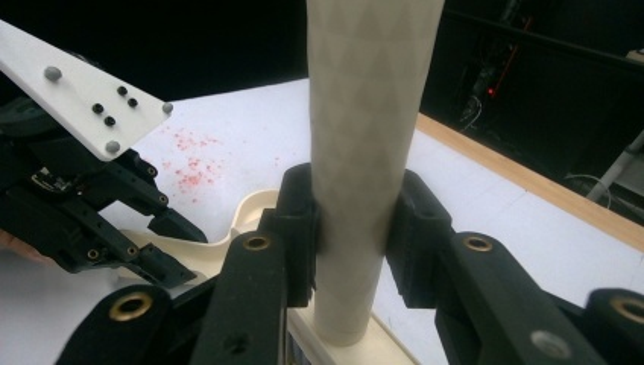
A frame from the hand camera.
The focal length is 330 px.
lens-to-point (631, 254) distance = 0.33 meters
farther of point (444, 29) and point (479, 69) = Point (479, 69)
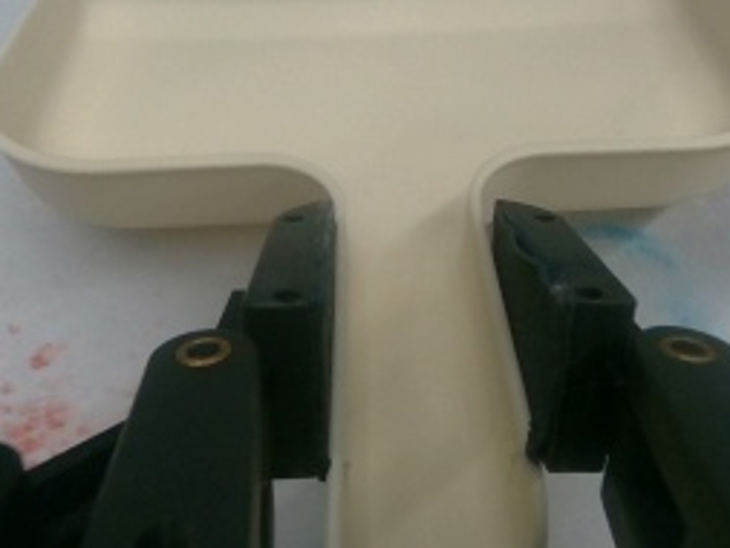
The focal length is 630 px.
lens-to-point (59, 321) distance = 0.15 meters
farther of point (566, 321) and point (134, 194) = Point (134, 194)
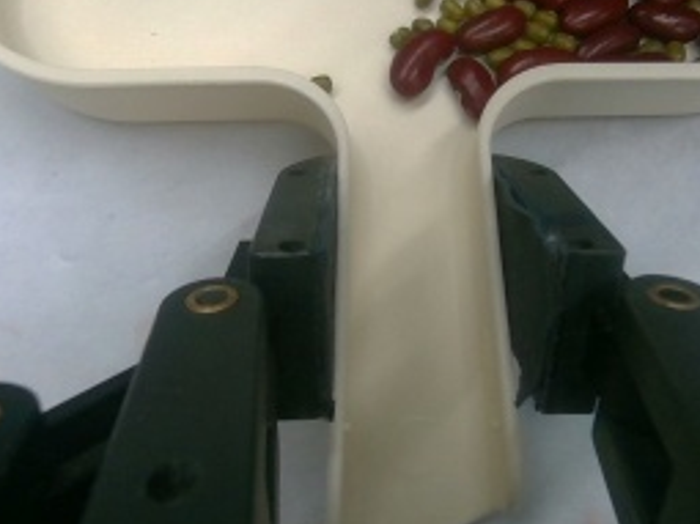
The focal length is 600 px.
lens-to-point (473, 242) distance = 0.10 meters
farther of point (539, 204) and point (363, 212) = Point (363, 212)
